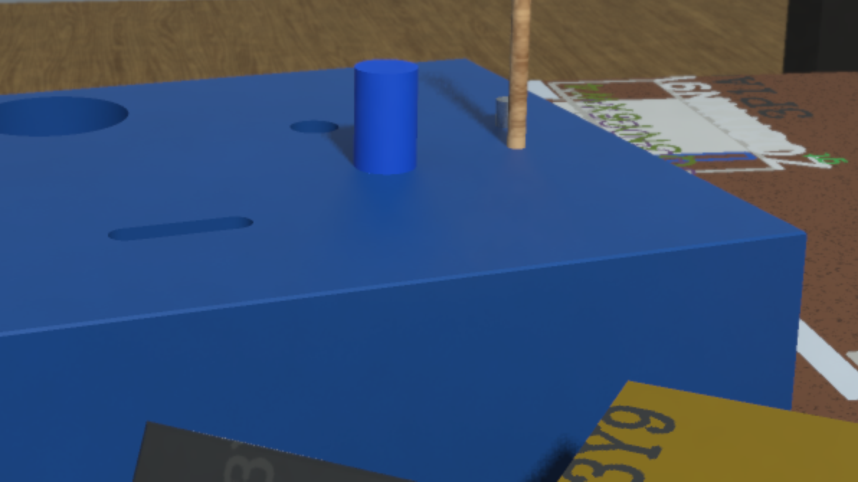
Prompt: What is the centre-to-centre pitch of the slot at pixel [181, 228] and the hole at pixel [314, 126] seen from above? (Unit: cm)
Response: 7.5 centimeters

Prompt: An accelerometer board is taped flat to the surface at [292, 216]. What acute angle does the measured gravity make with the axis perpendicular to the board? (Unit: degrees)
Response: 0°

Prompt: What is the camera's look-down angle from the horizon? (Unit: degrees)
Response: 19°

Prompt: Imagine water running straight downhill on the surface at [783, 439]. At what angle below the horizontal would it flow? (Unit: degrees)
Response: 0°

